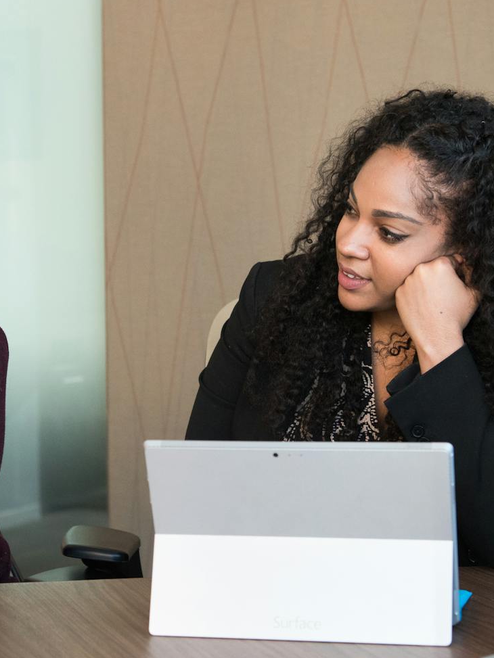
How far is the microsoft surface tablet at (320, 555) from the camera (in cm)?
119.9
